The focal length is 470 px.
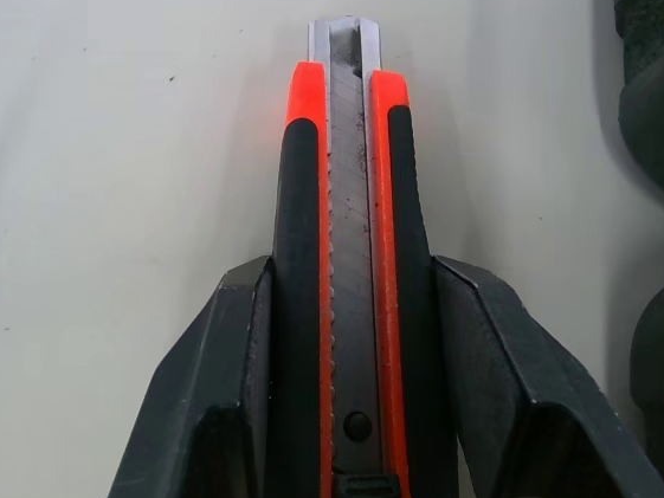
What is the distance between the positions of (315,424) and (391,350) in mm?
19

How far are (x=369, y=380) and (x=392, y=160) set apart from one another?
0.045 metres

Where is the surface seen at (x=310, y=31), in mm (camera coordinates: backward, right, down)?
(-121, -6, -57)

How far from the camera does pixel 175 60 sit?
0.118 meters

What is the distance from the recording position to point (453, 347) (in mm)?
81

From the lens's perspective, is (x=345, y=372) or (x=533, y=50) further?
(x=533, y=50)

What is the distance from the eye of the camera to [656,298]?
4.01 inches

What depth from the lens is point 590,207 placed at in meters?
0.112

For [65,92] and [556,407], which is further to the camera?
[65,92]

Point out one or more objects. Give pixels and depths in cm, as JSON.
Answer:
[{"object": "orange-and-black utility knife", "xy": [345, 225], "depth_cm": 9.8}]

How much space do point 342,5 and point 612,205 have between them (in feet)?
0.280

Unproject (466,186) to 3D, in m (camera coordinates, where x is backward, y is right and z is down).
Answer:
(-0.108, 0.031, -0.014)

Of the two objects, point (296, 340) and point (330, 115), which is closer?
point (296, 340)

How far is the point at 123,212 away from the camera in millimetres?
105

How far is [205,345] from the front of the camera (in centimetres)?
6.5

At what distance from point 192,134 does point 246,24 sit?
3.6cm

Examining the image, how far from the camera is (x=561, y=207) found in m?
0.111

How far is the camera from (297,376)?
80mm
